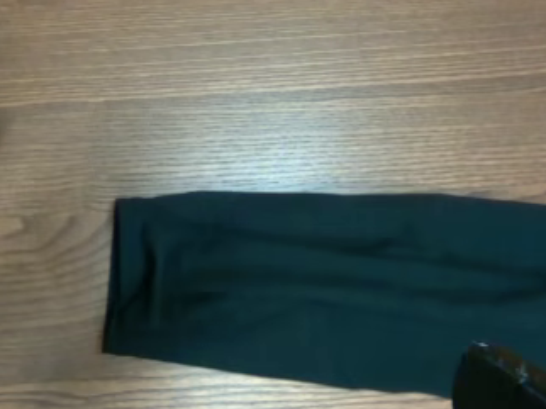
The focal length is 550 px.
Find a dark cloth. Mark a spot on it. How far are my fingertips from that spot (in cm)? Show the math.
Where the fingertips would meet: at (192, 359), depth: about 9.5 cm
Dark cloth: at (326, 289), depth: about 42.9 cm
Forward = object depth - fingertip depth = 42.9 - 9.5 = 33.4 cm
Right of the fingertips: about 10.1 cm
Down from the fingertips: about 6.4 cm
Straight-line distance = sqrt(forward^2 + right^2 + down^2) = sqrt(33.4^2 + 10.1^2 + 6.4^2) = 35.5 cm
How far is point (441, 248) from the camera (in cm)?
44.0
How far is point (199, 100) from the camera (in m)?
0.45
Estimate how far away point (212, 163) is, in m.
0.44
